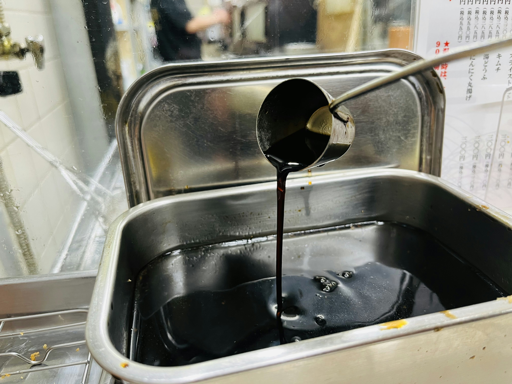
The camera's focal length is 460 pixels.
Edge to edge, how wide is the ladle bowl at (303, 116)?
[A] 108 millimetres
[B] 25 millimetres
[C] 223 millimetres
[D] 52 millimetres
D
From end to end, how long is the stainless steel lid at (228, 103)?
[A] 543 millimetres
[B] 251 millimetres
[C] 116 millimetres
B
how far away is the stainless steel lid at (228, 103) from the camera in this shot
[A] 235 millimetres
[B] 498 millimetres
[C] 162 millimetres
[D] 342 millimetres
D
